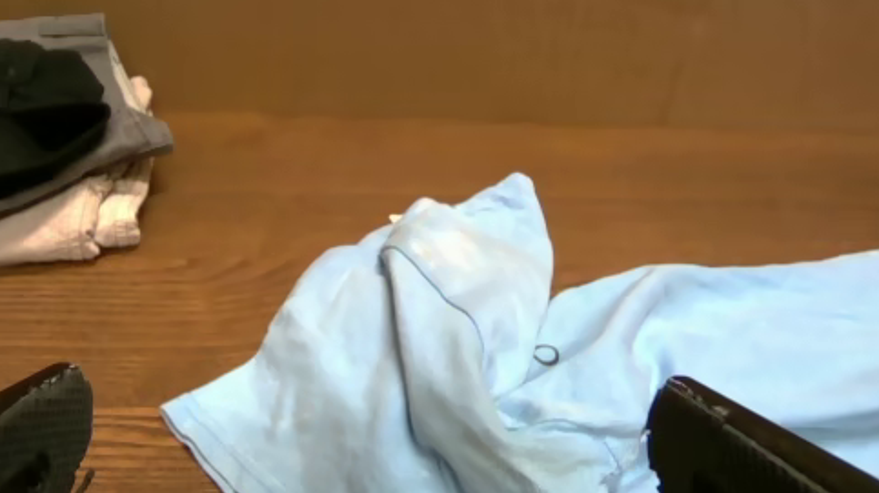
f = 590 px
> Forward gap along the approach axis between gripper tips and the black garment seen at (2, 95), in meters?
0.289 meters
> Current distance from fingertips to the blue fabric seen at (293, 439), in meters?
0.200 meters
> what sideways move puts the gripper in line with the black garment, in meters?
0.237 meters left
